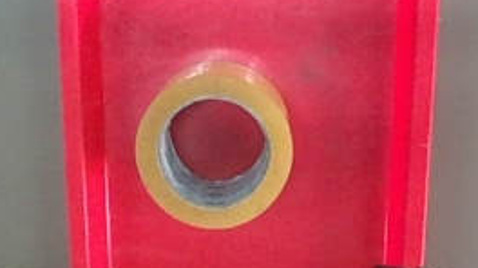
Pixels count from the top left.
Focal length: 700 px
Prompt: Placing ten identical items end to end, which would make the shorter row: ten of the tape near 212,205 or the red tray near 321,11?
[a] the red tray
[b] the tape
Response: b

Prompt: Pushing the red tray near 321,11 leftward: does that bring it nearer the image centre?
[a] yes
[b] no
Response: a

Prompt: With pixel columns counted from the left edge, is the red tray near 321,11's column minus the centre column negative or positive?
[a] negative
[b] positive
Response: b

